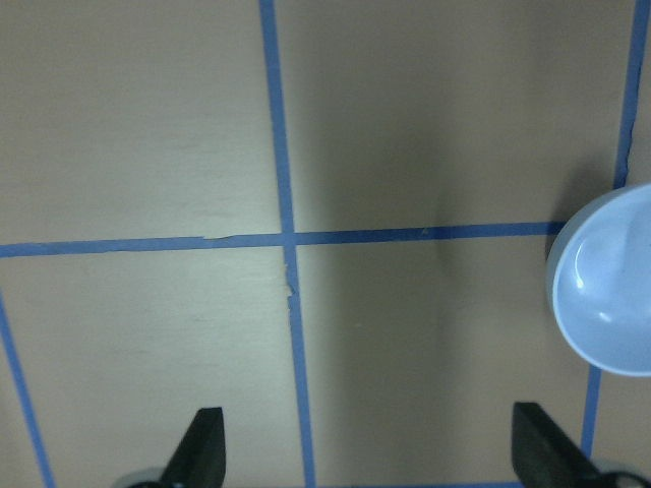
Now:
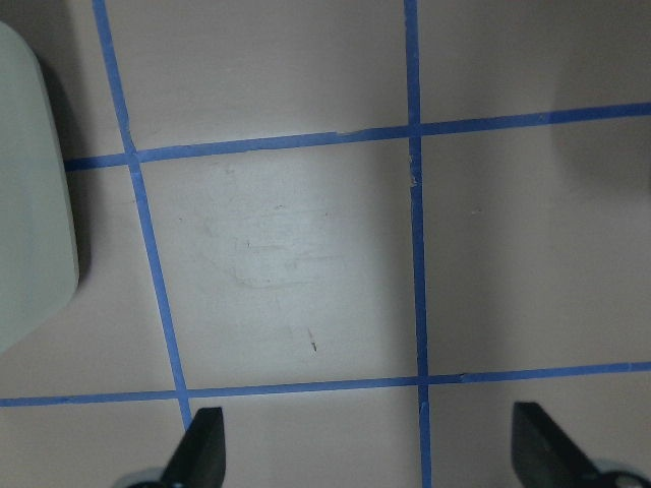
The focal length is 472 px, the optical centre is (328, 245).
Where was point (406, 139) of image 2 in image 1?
[280, 248]
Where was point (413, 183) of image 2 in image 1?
[290, 293]
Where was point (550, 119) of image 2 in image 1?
[434, 234]
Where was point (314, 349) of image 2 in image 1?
hidden
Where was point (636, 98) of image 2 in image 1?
[527, 216]
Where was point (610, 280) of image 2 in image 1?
[504, 399]
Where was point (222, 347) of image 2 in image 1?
[90, 448]
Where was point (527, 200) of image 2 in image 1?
[412, 315]
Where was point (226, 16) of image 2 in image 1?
[77, 111]
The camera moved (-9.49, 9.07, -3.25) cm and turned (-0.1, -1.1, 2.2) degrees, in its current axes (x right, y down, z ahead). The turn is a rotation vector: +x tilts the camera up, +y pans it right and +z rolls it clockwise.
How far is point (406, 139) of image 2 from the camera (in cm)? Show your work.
Match in image 1: (280, 248)
Lens distortion: small
With the camera's turn undone = (280, 248) rotated by (0.1, 1.1, -2.2) degrees = (289, 249)
Disparity in x = 289 - 406 = -117 px
Pixels from centre = 289 - 328 = -39 px
Depth = (focal length * move right - pixels from centre * move ahead) / disparity = (472 * (-9.49) - (-39) * (-3.25)) / (-117) = (-4479.28 - 126.75) / (-117) = -4606.03 / (-117) = 39.4 cm
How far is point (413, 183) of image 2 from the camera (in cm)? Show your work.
Match in image 1: (290, 293)
Lens distortion: small
With the camera's turn undone = (290, 293) rotated by (0.1, 1.1, -2.2) degrees = (301, 293)
Disparity in x = 301 - 413 = -112 px
Pixels from centre = 301 - 328 = -27 px
Depth = (focal length * move right - pixels from centre * move ahead) / disparity = (472 * (-9.49) - (-27) * (-3.25)) / (-112) = (-4479.28 - 87.75) / (-112) = -4567.03 / (-112) = 40.8 cm
